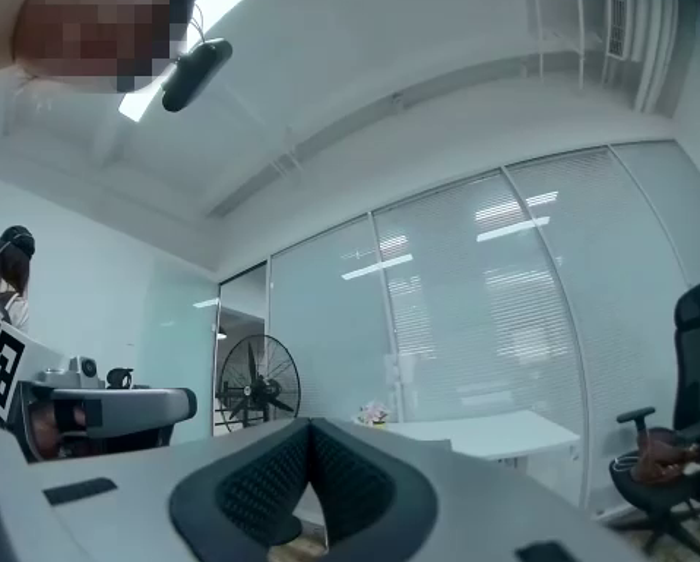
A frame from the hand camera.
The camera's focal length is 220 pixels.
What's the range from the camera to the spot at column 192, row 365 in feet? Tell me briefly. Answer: Roughly 6.0 feet.
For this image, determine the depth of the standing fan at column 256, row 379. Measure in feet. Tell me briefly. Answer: 4.2 feet from the camera.
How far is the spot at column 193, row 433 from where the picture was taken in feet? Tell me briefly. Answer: The camera is 5.1 feet from the spot at column 193, row 433.
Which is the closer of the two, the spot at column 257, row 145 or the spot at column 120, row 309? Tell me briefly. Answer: The spot at column 120, row 309 is nearer.
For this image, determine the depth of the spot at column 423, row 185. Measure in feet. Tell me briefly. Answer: About 5.6 feet from the camera.
